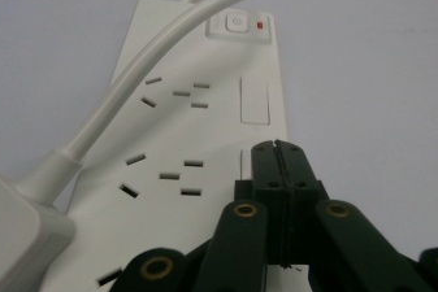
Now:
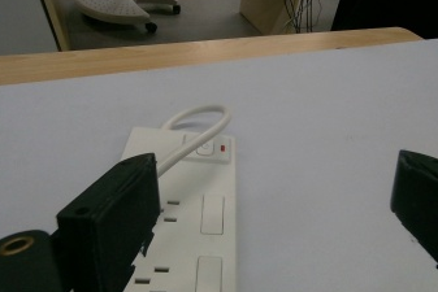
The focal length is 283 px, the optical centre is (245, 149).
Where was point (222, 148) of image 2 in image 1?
[260, 26]
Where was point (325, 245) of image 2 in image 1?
[389, 149]
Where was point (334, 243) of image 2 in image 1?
[400, 147]
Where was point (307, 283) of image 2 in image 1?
[371, 190]
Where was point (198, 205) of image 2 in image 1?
[234, 90]
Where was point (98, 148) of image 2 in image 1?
[96, 31]
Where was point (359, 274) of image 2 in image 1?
[432, 182]
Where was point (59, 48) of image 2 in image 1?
out of view
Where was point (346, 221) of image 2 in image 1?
[412, 123]
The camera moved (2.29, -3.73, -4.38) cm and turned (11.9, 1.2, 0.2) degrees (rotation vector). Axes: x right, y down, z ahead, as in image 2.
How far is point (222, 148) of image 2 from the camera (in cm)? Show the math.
Match in image 1: (260, 26)
Lens distortion: small
Corrected for the turn = (260, 26) rotated by (-11.9, -1.2, -0.2) degrees = (253, 91)
Shift in y = 91 − 148 = -57 px
Pixels from centre = 91 − 149 = -58 px
Depth = (focal length × move down − pixels from centre × move ahead) / shift = (283 × (-3.73) − (-58) × (-4.38)) / (-57) = (-1055.59 − 254.04) / (-57) = -1309.63 / (-57) = 23.0 cm
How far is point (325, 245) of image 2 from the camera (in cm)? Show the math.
Match in image 1: (389, 149)
Lens distortion: small
Corrected for the turn = (389, 149) rotated by (-11.9, -1.2, -0.2) degrees = (385, 208)
Shift in x = 385 − 325 = 60 px
Pixels from centre = 385 − 245 = 140 px
Depth = (focal length × move right − pixels from centre × move ahead) / shift = (283 × 2.29 − 140 × (-4.38)) / 60 = (648.07 − (-613.2)) / 60 = 1261.27 / 60 = 21.0 cm
